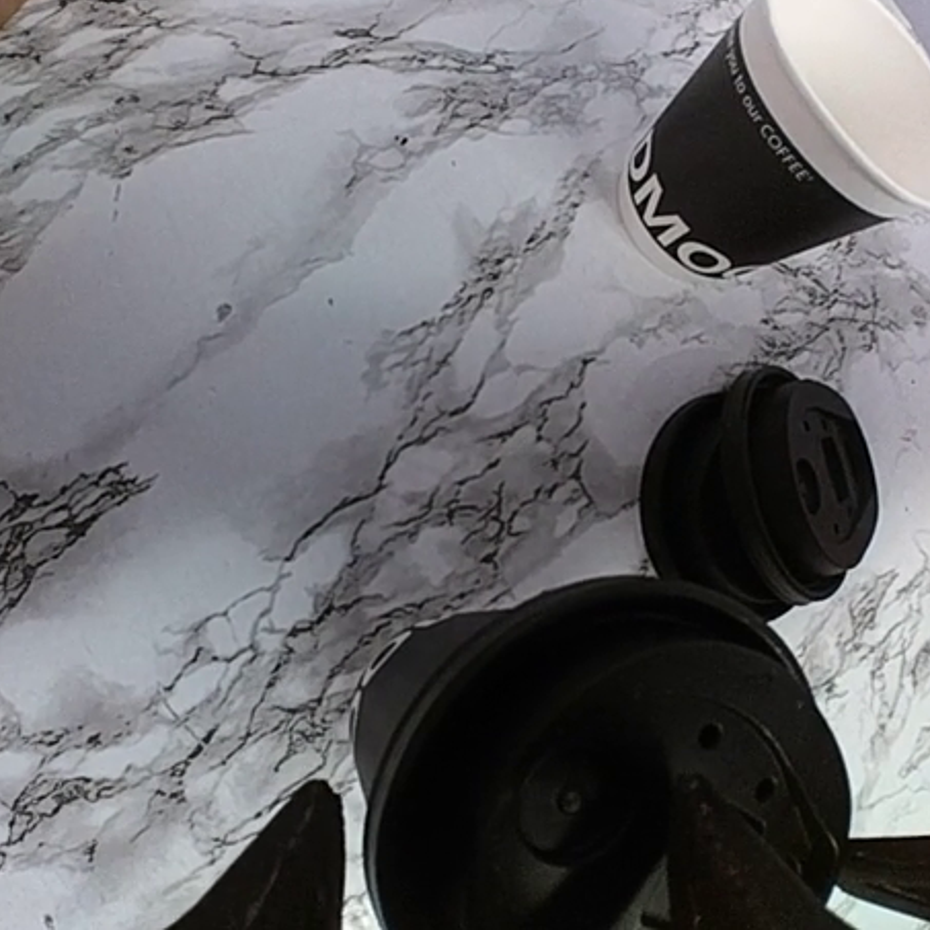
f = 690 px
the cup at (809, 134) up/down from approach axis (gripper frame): 97 millimetres up
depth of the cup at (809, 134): 158 millimetres
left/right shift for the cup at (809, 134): 82 millimetres to the right
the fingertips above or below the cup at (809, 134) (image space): below
